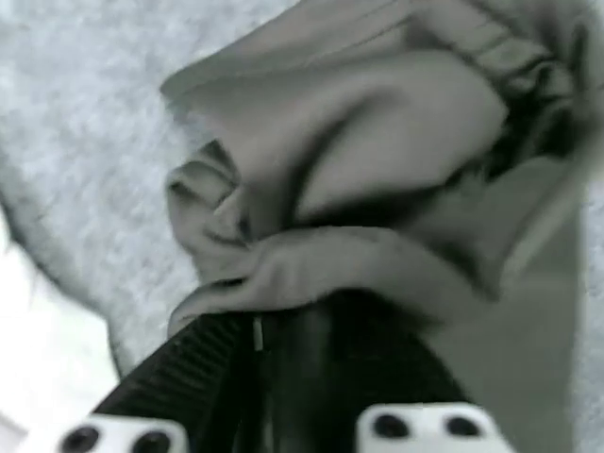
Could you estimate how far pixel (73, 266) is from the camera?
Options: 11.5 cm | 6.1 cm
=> 11.5 cm
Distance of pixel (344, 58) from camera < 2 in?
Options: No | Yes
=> No
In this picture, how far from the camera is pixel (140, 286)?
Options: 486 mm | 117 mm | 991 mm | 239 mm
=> 117 mm
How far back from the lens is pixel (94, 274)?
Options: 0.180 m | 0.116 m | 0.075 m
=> 0.116 m
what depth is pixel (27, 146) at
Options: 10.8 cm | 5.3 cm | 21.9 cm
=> 10.8 cm
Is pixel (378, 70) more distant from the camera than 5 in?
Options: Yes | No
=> No
